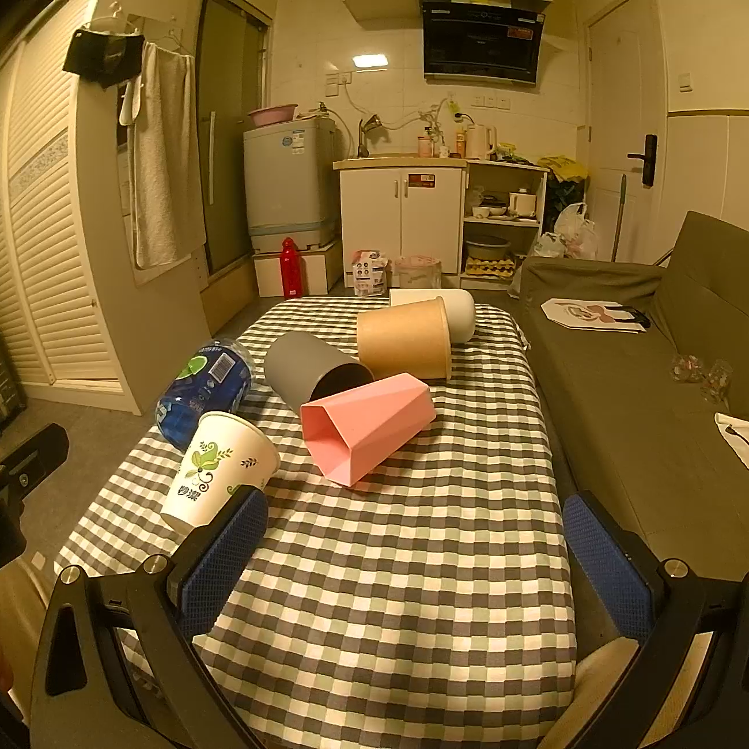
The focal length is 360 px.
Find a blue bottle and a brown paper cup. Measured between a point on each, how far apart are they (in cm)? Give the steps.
Blue bottle: at (216, 378), depth ≈ 28.0 cm
Brown paper cup: at (409, 336), depth ≈ 33.3 cm
Offset in the image plane ≈ 17.5 cm
Depth offset = 33.3 - 28.0 = 5.3 cm
Total distance = sqrt(offset in the image plane^2 + depth offset^2) = sqrt(17.5^2 + 5.3^2) = 18.3 cm
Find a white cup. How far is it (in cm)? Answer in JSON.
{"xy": [230, 453], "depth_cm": 20.3}
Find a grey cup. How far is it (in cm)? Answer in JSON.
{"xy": [303, 367], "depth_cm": 28.7}
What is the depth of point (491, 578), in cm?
19.4
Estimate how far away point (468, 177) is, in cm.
188.6
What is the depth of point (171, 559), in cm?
6.2
